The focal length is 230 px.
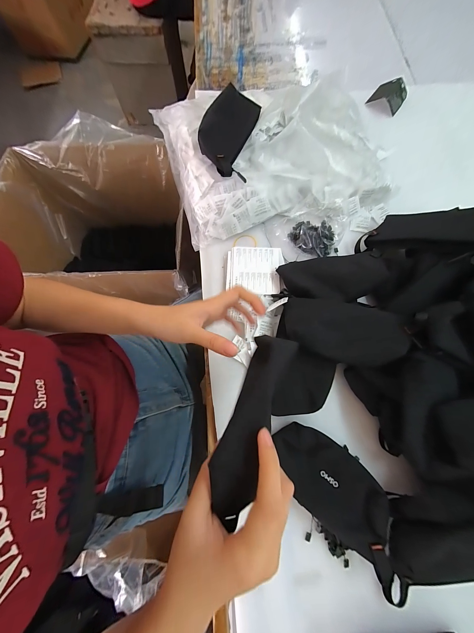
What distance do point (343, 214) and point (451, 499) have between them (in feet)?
1.592

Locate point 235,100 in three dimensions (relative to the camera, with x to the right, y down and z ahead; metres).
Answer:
(-0.003, -0.443, 0.471)

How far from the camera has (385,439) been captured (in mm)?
355

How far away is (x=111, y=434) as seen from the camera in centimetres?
28.1

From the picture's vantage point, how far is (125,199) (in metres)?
0.923

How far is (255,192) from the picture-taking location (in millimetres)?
444

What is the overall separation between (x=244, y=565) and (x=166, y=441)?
0.238 meters

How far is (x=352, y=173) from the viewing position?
0.475 meters

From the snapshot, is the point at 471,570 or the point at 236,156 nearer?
the point at 471,570

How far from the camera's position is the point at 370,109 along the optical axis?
2.044 ft

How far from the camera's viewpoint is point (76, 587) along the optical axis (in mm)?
621

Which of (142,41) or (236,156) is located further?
(142,41)

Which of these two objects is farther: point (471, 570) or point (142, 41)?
point (142, 41)

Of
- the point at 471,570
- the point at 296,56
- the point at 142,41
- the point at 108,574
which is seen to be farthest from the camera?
the point at 142,41

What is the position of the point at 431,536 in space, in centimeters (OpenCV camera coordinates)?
(23.9, 27.0, 28.2)

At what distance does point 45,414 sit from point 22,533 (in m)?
0.083

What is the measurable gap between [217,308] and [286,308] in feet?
0.553

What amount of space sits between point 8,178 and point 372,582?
4.355ft

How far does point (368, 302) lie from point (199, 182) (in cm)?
40.5

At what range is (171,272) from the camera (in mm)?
650

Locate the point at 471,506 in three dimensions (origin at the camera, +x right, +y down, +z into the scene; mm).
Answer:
(288, 233, 282)

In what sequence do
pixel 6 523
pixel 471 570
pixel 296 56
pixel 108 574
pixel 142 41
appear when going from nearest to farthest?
pixel 6 523, pixel 471 570, pixel 108 574, pixel 296 56, pixel 142 41

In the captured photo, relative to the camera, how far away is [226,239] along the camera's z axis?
1.576 feet
